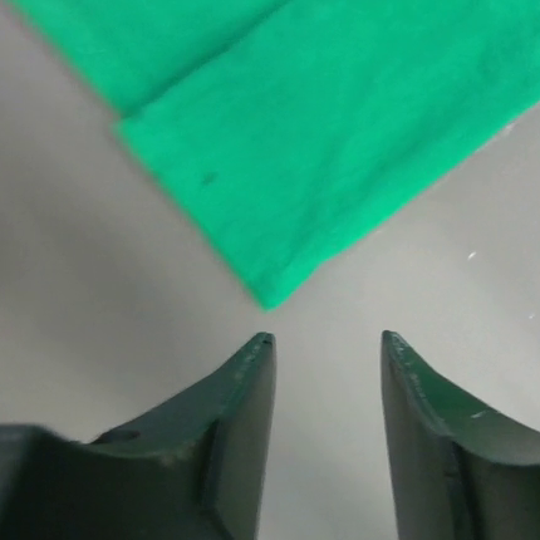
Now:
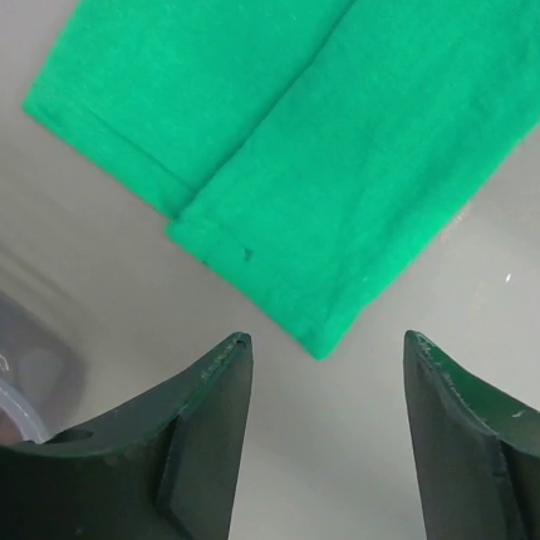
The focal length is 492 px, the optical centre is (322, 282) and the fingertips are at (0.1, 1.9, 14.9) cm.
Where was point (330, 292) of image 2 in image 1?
[294, 236]
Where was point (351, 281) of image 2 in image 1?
[318, 229]
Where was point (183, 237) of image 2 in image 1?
[137, 140]
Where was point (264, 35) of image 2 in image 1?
out of view
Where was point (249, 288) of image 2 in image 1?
[203, 216]
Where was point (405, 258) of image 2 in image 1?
[379, 214]
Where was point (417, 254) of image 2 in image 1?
[392, 213]
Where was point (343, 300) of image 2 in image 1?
[307, 248]
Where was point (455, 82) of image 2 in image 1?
[465, 38]
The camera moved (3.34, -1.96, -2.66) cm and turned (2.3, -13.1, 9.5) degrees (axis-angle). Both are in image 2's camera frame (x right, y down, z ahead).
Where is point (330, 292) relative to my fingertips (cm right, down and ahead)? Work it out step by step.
Same point in image 1: (294, 236)
Lens distortion: small
Corrected for the turn = (294, 236) rotated by (-2.3, 13.1, -9.5) degrees = (401, 251)
Disparity in x = 401 - 330 = 71 px
Pixels from centre = 401 - 322 = 79 px
Depth = (focal length * move right - pixels from centre * move ahead) / disparity = (492 * 3.34 - 79 * (-2.66)) / 71 = (1643.28 - (-210.14)) / 71 = 1853.42 / 71 = 26.1 cm
Right of the camera = (x - centre x) * depth / focal length = (330 - 322) * 26.1 / 492 = 0.4 cm
Down from the camera = (y - centre y) * depth / focal length = (292 - 282) * 26.1 / 492 = 0.5 cm
Offset = (right, down, depth) - fingertips = (0.4, 0.5, 26.1) - (0.1, 1.9, 14.9) = (0.3, -1.4, 11.2) cm
Would closing now pinch that exact spot? no
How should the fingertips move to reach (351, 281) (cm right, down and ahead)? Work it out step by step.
Same point in image 1: (318, 229)
Lens distortion: small
Corrected for the turn = (318, 229) rotated by (-2.3, 13.1, -9.5) degrees = (424, 240)
Disparity in x = 424 - 351 = 73 px
Pixels from centre = 424 - 322 = 102 px
Depth = (focal length * move right - pixels from centre * move ahead) / disparity = (492 * 3.34 - 102 * (-2.66)) / 73 = (1643.28 - (-271.32)) / 73 = 1914.6 / 73 = 26.2 cm
Right of the camera = (x - centre x) * depth / focal length = (351 - 322) * 26.2 / 492 = 1.5 cm
Down from the camera = (y - centre y) * depth / focal length = (281 - 282) * 26.2 / 492 = -0.1 cm
Offset = (right, down, depth) - fingertips = (1.5, -0.1, 26.2) - (0.1, 1.9, 14.9) = (1.4, -2.0, 11.3) cm
Would closing now pinch that exact spot? no
